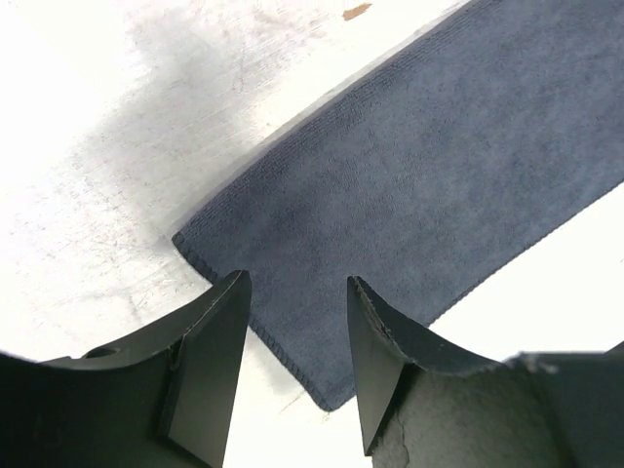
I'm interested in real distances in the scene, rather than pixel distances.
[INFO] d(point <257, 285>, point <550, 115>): 17.7 cm
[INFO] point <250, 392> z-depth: 21.9 cm
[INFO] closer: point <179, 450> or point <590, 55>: Point <179, 450>
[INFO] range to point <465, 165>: 19.8 cm
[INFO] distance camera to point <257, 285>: 18.7 cm
